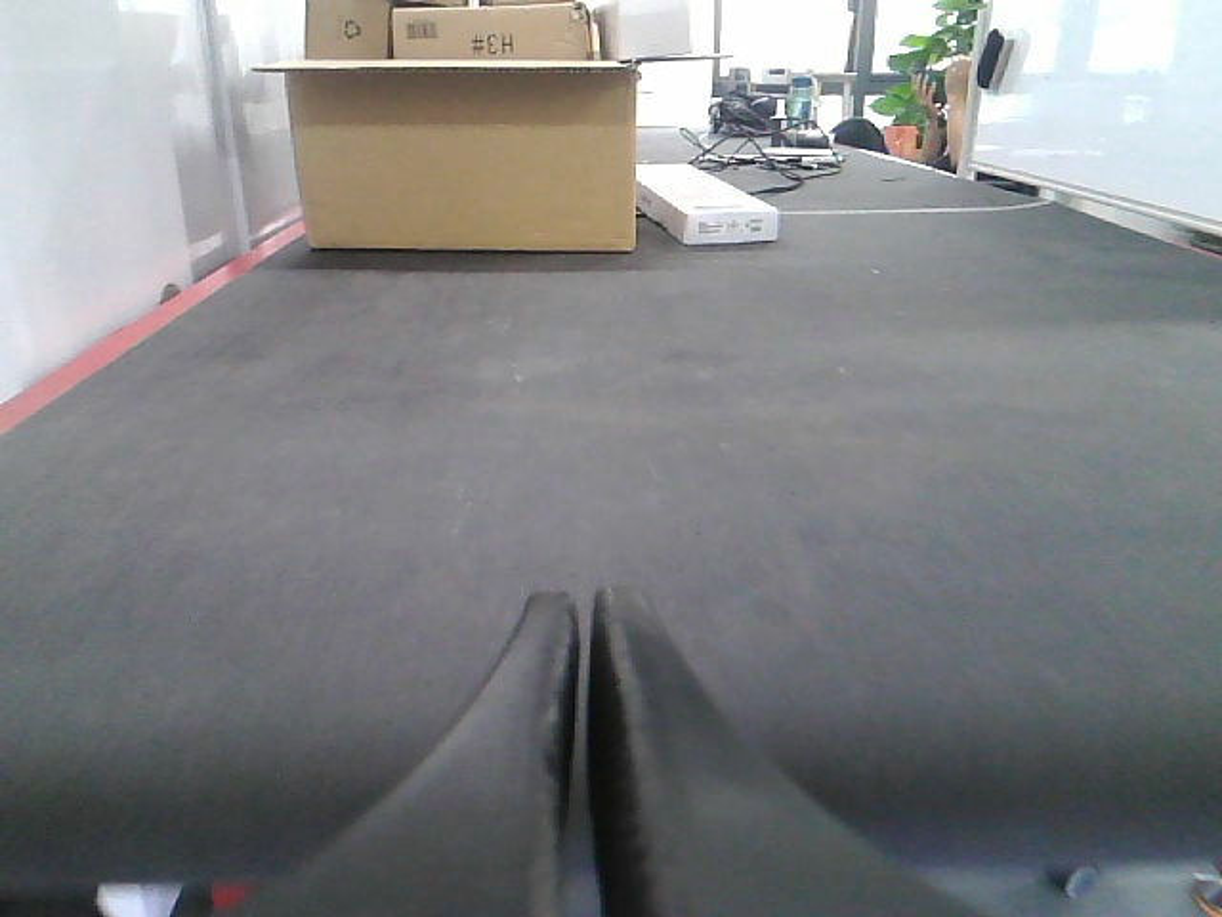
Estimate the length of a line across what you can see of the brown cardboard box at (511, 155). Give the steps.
Physical size ≈ 43.6 cm
Endpoints: (296, 155), (632, 155)
Size in pixels = 632 - 296 = 336 px
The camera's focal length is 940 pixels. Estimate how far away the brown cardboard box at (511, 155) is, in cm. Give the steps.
Distance from the camera = focal length · physical size / size in pixels = 940 · 43.6 / 336 = 122.0 cm
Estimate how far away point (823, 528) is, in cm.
54.1
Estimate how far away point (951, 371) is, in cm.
80.0
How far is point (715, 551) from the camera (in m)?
0.52
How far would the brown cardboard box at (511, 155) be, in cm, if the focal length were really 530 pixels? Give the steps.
Distance from the camera = focal length · physical size / size in pixels = 530 · 43.6 / 336 = 68.8 cm
